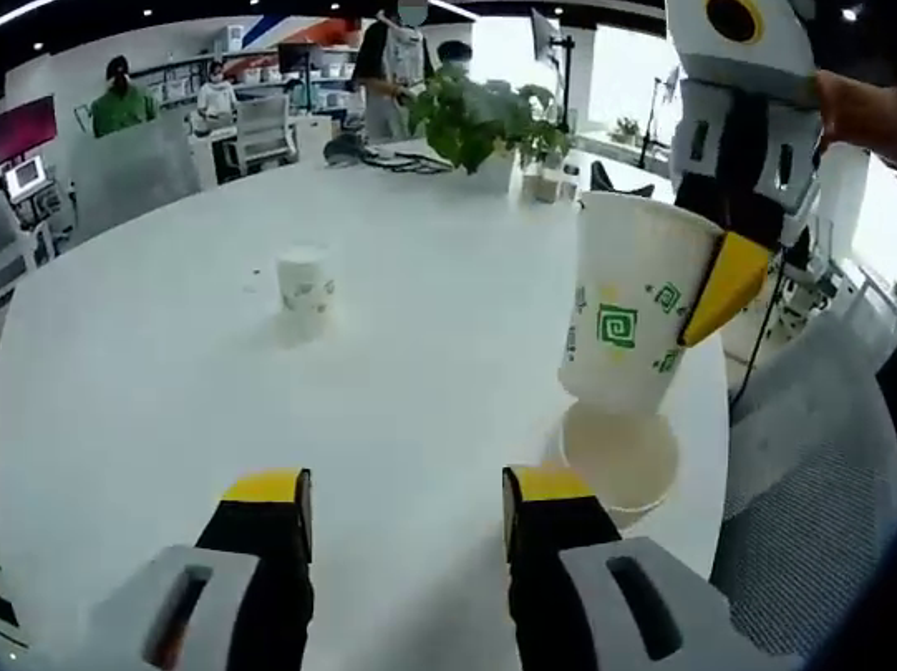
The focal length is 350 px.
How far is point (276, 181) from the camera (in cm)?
88.5
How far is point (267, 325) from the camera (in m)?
0.37
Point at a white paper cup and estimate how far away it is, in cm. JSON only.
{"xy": [305, 279], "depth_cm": 32.7}
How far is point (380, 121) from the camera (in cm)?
141.4
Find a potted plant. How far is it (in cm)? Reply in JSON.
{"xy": [480, 125], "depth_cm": 66.9}
